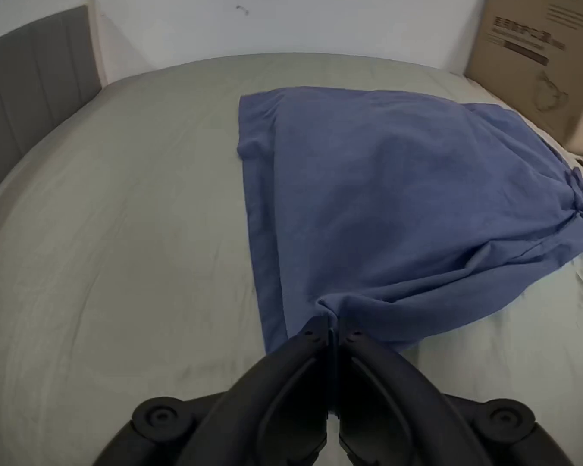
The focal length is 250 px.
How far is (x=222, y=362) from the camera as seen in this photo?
13.5 centimetres

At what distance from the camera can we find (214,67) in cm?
59.0

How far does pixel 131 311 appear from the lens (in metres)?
0.15

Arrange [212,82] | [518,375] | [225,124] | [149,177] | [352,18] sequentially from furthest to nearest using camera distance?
[352,18] → [212,82] → [225,124] → [149,177] → [518,375]

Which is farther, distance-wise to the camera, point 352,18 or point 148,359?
point 352,18

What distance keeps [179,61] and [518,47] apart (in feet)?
3.98

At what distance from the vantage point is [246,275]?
17.2cm

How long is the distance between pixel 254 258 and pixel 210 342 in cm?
6.5

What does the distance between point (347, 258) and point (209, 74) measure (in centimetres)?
62.3

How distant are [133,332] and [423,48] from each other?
3.686 feet

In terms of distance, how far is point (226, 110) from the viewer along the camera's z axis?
13.98 inches

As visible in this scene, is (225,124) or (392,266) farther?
(225,124)

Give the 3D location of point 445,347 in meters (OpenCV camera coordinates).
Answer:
(0.091, 0.074, 0.121)

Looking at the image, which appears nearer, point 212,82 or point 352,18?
point 212,82

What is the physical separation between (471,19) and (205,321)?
1231 millimetres

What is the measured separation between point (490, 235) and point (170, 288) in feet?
0.78

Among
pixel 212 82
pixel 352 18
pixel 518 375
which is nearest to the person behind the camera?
pixel 518 375

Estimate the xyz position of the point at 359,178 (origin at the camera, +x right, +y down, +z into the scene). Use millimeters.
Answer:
(51, -41, 177)

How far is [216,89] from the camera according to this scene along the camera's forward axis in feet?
1.43

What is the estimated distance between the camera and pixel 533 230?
13.7 centimetres

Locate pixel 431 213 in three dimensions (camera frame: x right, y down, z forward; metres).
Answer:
(0.100, -0.013, 0.155)

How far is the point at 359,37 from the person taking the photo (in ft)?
2.17

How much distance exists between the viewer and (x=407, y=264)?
0.14 metres
